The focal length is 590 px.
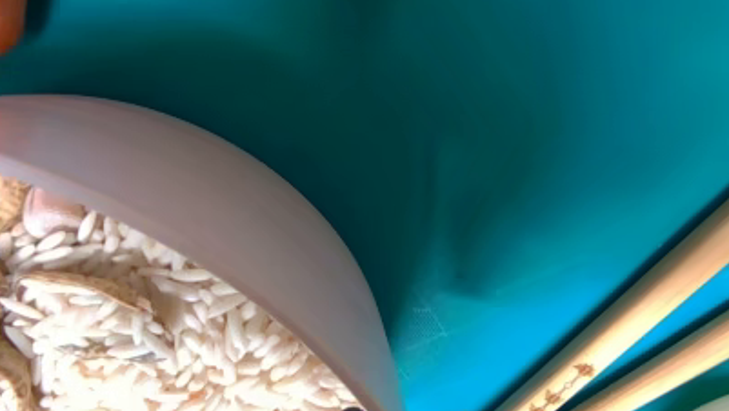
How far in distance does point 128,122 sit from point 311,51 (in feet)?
0.096

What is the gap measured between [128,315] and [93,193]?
41mm

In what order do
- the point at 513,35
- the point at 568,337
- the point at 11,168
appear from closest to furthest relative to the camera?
the point at 11,168 < the point at 513,35 < the point at 568,337

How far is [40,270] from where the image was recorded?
0.102 meters

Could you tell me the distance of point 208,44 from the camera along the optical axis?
0.313 feet

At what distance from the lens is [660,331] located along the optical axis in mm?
109

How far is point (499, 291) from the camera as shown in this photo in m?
0.109

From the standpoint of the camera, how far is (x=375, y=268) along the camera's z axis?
110 millimetres

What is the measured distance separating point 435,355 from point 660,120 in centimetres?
6.1

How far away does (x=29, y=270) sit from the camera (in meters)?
0.102

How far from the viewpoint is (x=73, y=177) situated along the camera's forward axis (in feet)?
0.223

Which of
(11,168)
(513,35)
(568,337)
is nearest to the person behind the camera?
(11,168)

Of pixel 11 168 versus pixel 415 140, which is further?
pixel 415 140

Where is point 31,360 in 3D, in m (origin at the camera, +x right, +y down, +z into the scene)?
(-0.059, 0.028, 0.108)

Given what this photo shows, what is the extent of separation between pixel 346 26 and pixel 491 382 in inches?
2.96

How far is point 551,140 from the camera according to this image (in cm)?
9.6

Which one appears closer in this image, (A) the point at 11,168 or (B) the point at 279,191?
(A) the point at 11,168

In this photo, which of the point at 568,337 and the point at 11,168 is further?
the point at 568,337

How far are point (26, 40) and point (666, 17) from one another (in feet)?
0.325

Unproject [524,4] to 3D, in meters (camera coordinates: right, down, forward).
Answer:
(0.024, -0.030, 0.087)

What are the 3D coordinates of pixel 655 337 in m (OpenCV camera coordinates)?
(0.057, 0.026, 0.109)

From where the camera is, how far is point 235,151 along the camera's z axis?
0.099 metres
